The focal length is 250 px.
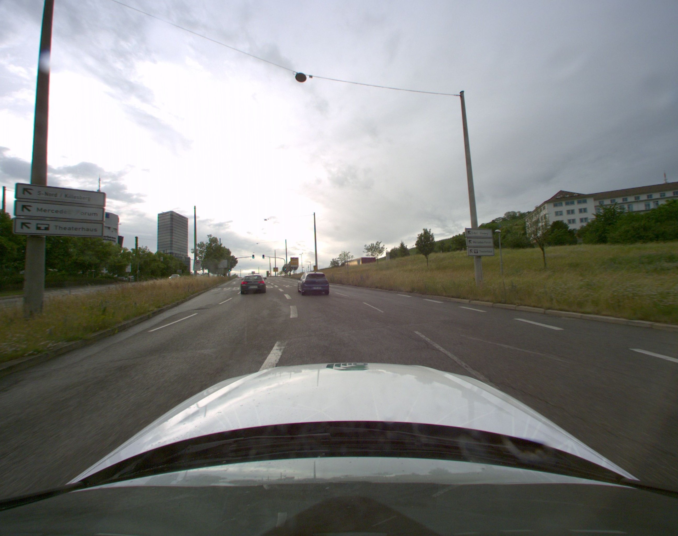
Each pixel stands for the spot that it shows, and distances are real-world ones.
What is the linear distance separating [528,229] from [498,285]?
12443 mm

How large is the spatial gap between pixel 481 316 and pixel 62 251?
5375 centimetres

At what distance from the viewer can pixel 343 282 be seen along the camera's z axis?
2771cm

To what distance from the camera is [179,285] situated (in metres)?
19.2

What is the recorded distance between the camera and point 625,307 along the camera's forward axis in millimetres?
7375

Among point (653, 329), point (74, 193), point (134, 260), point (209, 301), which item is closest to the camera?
point (653, 329)

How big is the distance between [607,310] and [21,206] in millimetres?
17932

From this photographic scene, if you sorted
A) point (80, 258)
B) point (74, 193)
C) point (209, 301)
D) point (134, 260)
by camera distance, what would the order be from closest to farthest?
point (74, 193) < point (209, 301) < point (80, 258) < point (134, 260)

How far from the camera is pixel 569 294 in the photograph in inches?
361

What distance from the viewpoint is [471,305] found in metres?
10.9

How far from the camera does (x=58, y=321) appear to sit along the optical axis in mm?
6737

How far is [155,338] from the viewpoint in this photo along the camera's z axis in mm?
6421

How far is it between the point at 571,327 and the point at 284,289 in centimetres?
1825

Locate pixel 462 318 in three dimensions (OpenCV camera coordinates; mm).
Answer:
(3573, 1544, 7641)

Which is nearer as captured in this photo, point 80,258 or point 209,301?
point 209,301

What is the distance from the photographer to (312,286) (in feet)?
49.0

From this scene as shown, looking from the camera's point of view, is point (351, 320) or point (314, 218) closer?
point (351, 320)

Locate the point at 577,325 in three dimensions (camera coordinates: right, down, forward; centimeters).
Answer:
(610, 152, 663)

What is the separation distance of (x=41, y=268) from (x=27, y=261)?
4.72m

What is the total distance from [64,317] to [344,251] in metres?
49.9

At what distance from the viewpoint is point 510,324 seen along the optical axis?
22.2 ft

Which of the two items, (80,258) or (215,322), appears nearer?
(215,322)

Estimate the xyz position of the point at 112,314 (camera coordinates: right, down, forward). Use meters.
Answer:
(-6.88, 1.42, 7.53)
